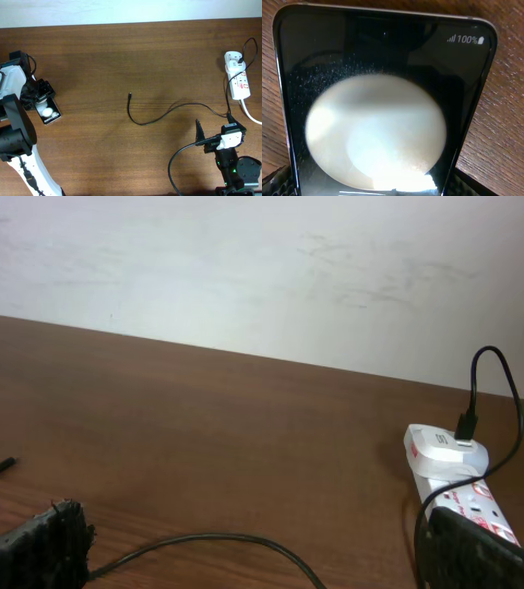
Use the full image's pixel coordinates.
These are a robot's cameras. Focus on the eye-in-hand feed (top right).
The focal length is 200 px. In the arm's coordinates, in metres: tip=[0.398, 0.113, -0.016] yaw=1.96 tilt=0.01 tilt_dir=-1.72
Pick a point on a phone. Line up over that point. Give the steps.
Phone: pixel (380, 95)
Spot straight below the gripper: (372, 176)
Gap right in the image ~ 0.003 m
Gap up in the image ~ 0.046 m
Image right, in the arm's axes = (cos(yaw), sin(yaw)) = (cos(1.96), sin(1.96)) = (-0.379, 0.925)
Image up, in the arm's axes = (-sin(yaw), cos(yaw)) = (-0.925, -0.379)
Move = gap right * image right + gap up * image up = 0.003 * (-0.379, 0.925) + 0.046 * (-0.925, -0.379) = (-0.044, -0.015) m
Target = tip + move = (0.398, 0.113) + (-0.044, -0.015) = (0.354, 0.098) m
Distance to move = sqrt((-0.044)**2 + (-0.015)**2) = 0.046 m
Lined up already (within 0.02 m)? 0.046 >= 0.02, so no
